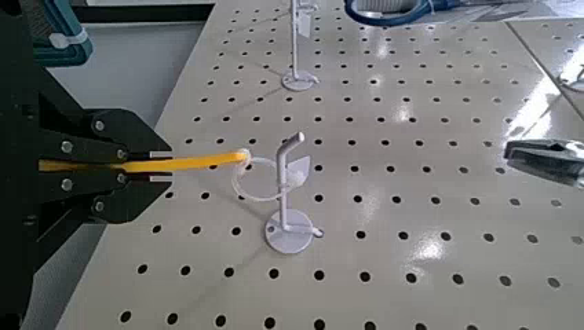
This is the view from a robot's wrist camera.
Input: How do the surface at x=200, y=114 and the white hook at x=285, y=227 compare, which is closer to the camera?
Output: white hook at x=285, y=227
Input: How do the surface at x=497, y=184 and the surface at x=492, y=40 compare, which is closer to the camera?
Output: surface at x=497, y=184
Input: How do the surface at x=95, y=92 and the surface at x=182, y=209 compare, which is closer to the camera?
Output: surface at x=182, y=209
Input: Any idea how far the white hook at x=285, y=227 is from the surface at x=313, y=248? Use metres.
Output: 0.023
